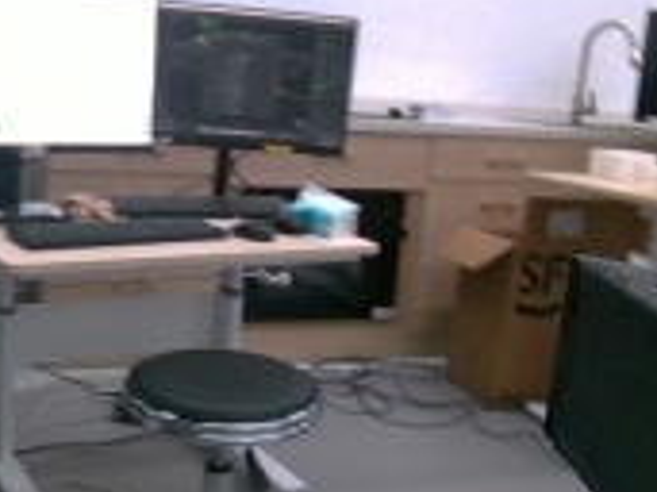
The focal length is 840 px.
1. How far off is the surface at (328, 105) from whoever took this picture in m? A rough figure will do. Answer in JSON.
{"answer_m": 2.0}
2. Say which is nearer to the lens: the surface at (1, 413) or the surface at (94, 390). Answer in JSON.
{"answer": "surface at (1, 413)"}
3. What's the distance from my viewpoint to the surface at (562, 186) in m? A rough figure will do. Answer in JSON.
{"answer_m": 2.6}
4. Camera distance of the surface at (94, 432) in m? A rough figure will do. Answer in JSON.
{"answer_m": 2.2}
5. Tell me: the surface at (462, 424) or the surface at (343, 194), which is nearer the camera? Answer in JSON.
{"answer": "surface at (462, 424)"}
